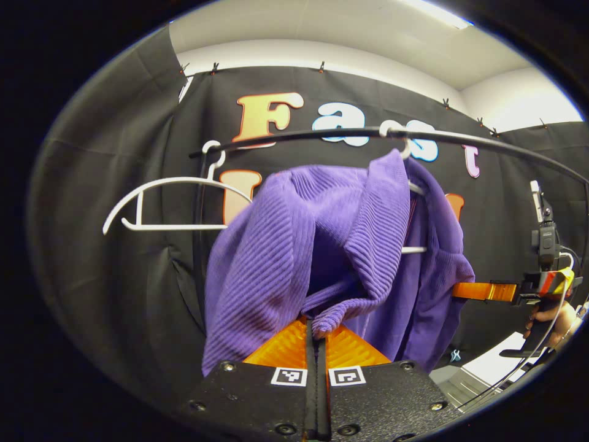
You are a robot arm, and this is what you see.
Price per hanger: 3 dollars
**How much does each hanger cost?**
3 dollars

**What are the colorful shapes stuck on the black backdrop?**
letters

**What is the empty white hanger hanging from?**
the black rail

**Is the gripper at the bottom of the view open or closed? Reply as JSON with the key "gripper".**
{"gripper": "closed"}

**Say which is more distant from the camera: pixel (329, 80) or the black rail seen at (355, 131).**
pixel (329, 80)

